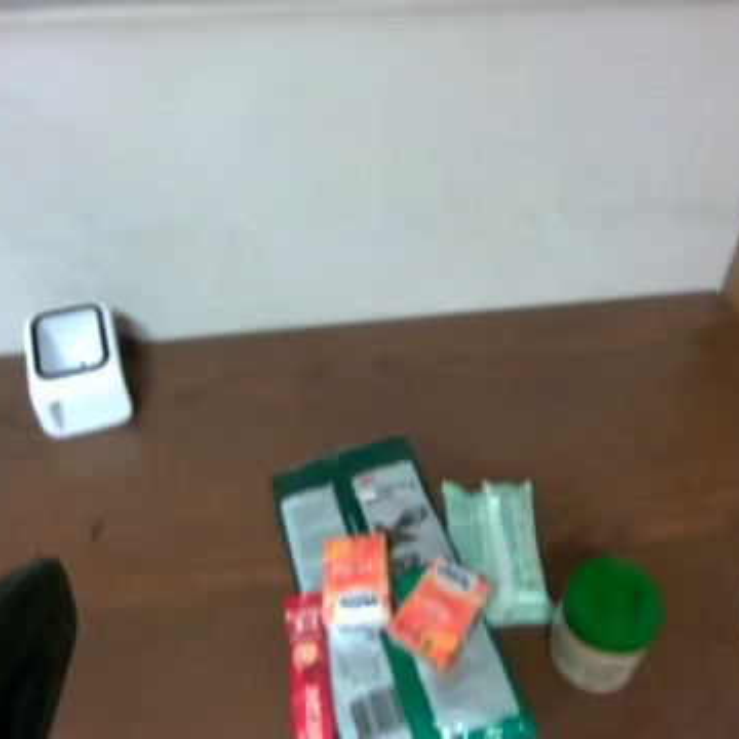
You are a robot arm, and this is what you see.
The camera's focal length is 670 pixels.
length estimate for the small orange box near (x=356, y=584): 73 mm.
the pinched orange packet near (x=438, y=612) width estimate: 50 mm.
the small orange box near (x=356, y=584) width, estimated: 49 mm.
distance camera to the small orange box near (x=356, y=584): 525 mm.
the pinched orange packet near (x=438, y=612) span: 72 mm.
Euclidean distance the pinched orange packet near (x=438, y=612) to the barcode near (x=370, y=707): 82 mm.
